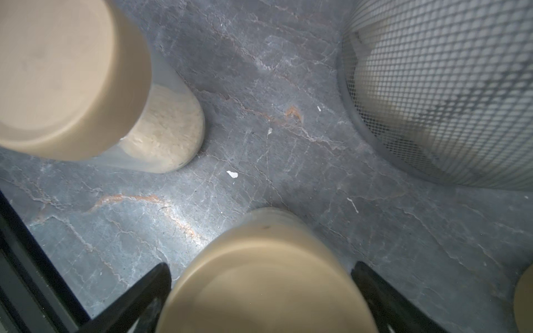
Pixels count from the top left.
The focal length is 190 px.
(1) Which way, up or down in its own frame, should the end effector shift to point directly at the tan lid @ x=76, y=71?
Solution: Up
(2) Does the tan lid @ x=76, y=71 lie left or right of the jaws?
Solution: Left
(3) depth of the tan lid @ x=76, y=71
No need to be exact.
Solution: Roughly 0.08 metres
